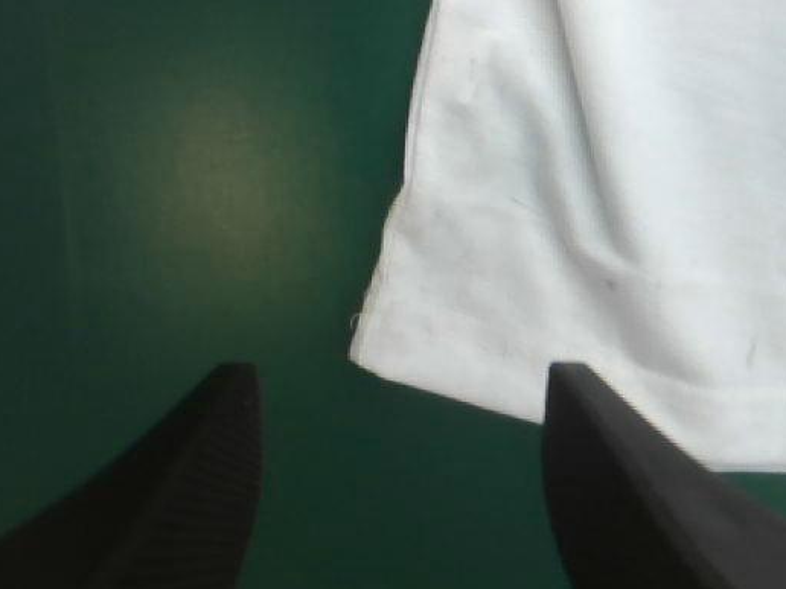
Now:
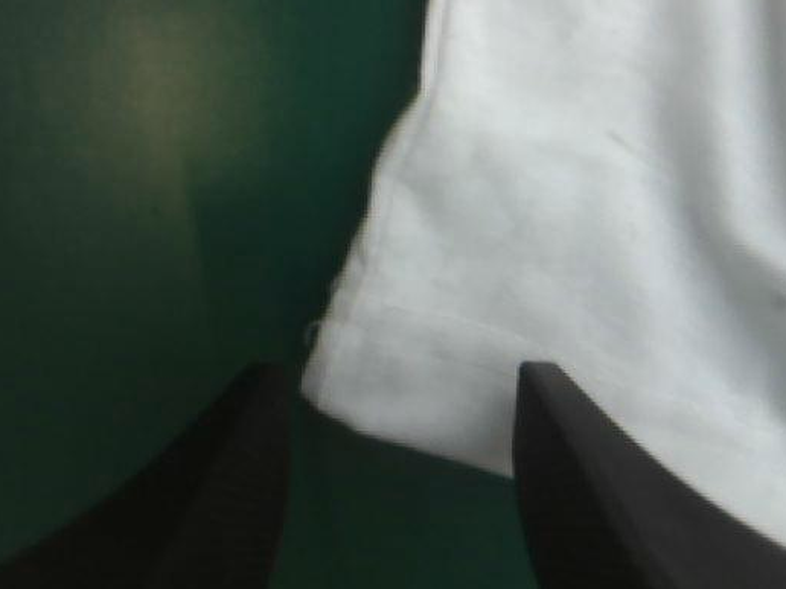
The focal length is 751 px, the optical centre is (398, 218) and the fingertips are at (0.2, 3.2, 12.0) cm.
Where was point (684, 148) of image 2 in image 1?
[550, 203]
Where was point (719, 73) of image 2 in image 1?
[560, 163]
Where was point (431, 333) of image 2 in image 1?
[421, 317]
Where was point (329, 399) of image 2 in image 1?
[365, 359]
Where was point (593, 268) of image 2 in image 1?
[510, 275]
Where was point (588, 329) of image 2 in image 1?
[512, 311]
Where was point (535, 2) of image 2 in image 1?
[459, 134]
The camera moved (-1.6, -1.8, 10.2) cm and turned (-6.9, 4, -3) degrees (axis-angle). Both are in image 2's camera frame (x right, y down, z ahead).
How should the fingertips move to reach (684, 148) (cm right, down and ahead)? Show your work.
In image 1: (550, 203)
Lens distortion: small
With the camera's turn undone = (550, 203) rotated by (6.9, -4, 3) degrees = (500, 119)
Disparity in x = 500 − 684 = -184 px
Pixels from centre = 500 − 398 = 102 px
Depth = (focal length × move right − pixels from centre × move ahead) / disparity = (751 × (-1.6) − 102 × 10.2) / (-184) = (-1201.6 − 1040.4) / (-184) = -2242 / (-184) = 12.2 cm
Right of the camera = (x − centre x) × depth / focal length = (684 − 398) × 12.2 / 751 = 4.6 cm
Down from the camera = (y − centre y) × depth / focal length = (148 − 218) × 12.2 / 751 = -1.1 cm
Offset = (right, down, depth) − fingertips = (4.6, -1.1, 12.2) − (0.2, 3.2, 12.0) = (4.4, -4.3, 0.2) cm
Between the fingers? no
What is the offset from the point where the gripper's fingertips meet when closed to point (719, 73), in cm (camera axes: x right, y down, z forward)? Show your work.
In image 1: (560, 163)
Lens distortion: small
With the camera's turn undone = (560, 163) rotated by (6.9, -4, 3) degrees = (513, 79)
Disparity in x = 513 − 719 = -206 px
Pixels from centre = 513 − 398 = 115 px
Depth = (focal length × move right − pixels from centre × move ahead) / disparity = (751 × (-1.6) − 115 × 10.2) / (-206) = (-1201.6 − 1173) / (-206) = -2374.6 / (-206) = 11.5 cm
Right of the camera = (x − centre x) × depth / focal length = (719 − 398) × 11.5 / 751 = 4.9 cm
Down from the camera = (y − centre y) × depth / focal length = (73 − 218) × 11.5 / 751 = -2.2 cm
Offset = (right, down, depth) − fingertips = (4.9, -2.2, 11.5) − (0.2, 3.2, 12.0) = (4.7, -5.4, -0.5) cm
Between the fingers? no
